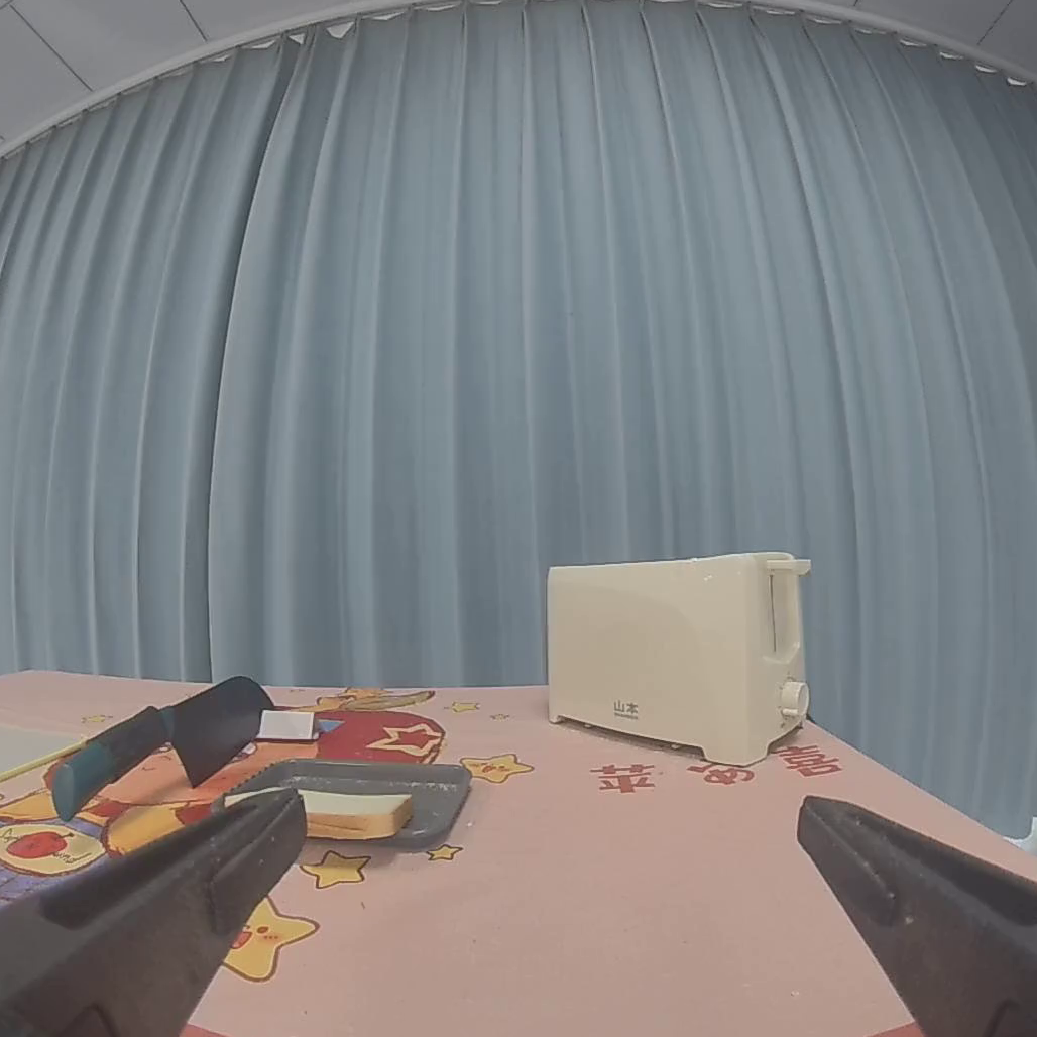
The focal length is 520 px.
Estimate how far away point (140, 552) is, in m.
1.153
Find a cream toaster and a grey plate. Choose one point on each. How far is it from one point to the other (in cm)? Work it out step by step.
Cream toaster: at (661, 650), depth ≈ 40.5 cm
Grey plate: at (439, 789), depth ≈ 33.0 cm
Offset across the image ≈ 18.1 cm
Depth offset = 40.5 − 33.0 = 7.5 cm
Distance = √(offset across the image² + depth offset²) = √(18.1² + 7.5²) = 19.6 cm
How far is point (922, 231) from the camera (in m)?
1.113
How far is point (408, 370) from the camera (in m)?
1.182
